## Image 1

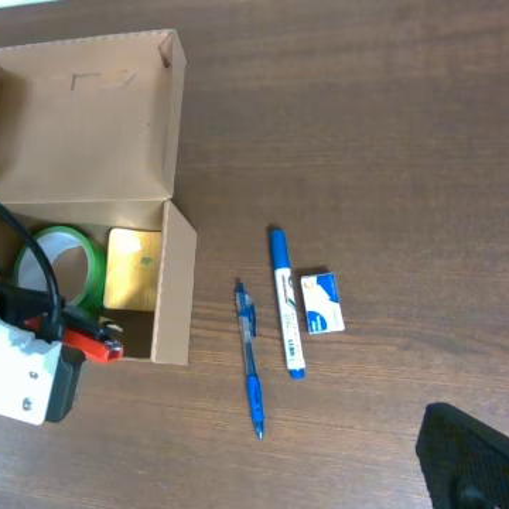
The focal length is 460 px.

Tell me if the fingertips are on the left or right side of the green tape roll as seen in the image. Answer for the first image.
right

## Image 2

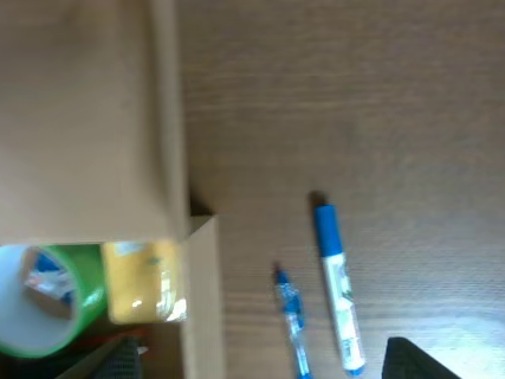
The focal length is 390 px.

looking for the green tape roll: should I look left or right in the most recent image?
left

